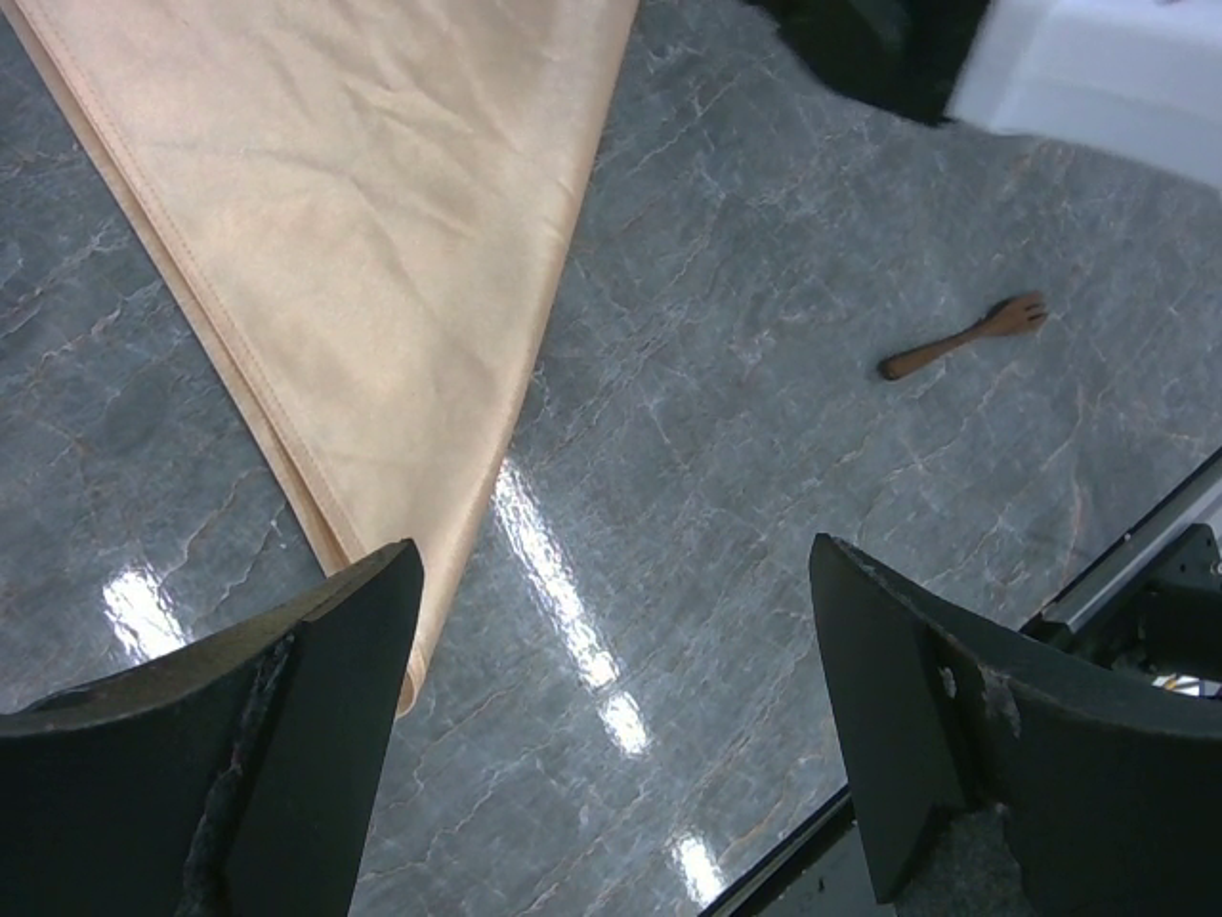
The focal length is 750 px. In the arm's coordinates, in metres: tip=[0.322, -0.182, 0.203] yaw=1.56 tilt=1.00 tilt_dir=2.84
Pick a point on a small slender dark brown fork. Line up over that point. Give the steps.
Small slender dark brown fork: at (1016, 316)
Where the gripper would land: (435, 529)
Offset right in the image ≈ 0.377 m
Offset up in the image ≈ 0.134 m
Image right, in the arm's axes = (cos(yaw), sin(yaw)) = (cos(1.56), sin(1.56)) = (0.011, 1.000)
Image up, in the arm's axes = (-sin(yaw), cos(yaw)) = (-1.000, 0.011)
Move = offset right × image right + offset up × image up = 0.377 × (0.011, 1.000) + 0.134 × (-1.000, 0.011) = (-0.130, 0.378) m
Goal = tip + move = (0.322, -0.182) + (-0.130, 0.378) = (0.192, 0.196) m
Length of the move = √((-0.130)² + 0.378²) = 0.400 m
Lined up to begin with (within 0.02 m)? 0.400 ≥ 0.02, so no
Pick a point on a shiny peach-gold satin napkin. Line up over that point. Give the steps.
Shiny peach-gold satin napkin: at (346, 180)
Where the gripper would land: (435, 529)
Offset right in the image ≈ -0.040 m
Offset up in the image ≈ 0.146 m
Image right, in the arm's axes = (cos(yaw), sin(yaw)) = (cos(1.56), sin(1.56)) = (0.011, 1.000)
Image up, in the arm's axes = (-sin(yaw), cos(yaw)) = (-1.000, 0.011)
Move = offset right × image right + offset up × image up = -0.040 × (0.011, 1.000) + 0.146 × (-1.000, 0.011) = (-0.146, -0.038) m
Goal = tip + move = (0.322, -0.182) + (-0.146, -0.038) = (0.176, -0.220) m
Length of the move = √((-0.146)² + (-0.038)²) = 0.151 m
Lined up to begin with (within 0.02 m)? 0.151 ≥ 0.02, so no
